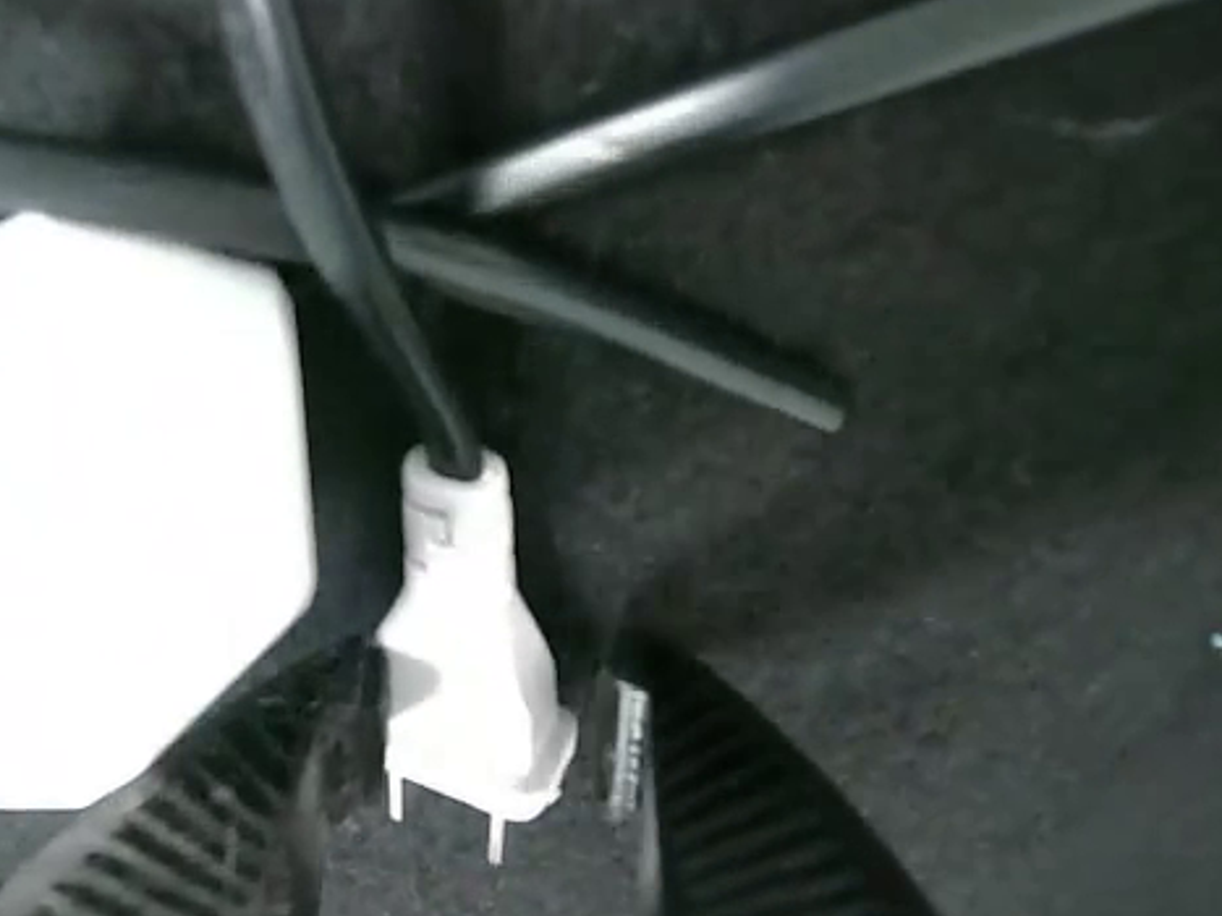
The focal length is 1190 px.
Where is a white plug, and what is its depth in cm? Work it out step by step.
Position in the image: (469, 626)
Edges: (389, 660), (551, 651)
Size in the image = sqrt((551 - 389)**2 + (660 - 651)**2) = 162 px
Actual size ~ 1.6 cm
Depth = focal length * actual size / size in the image = 1190 * 1.6 / 162 = 11.8 cm
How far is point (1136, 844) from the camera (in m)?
0.15
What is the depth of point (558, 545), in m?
0.11
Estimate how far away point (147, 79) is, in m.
0.08
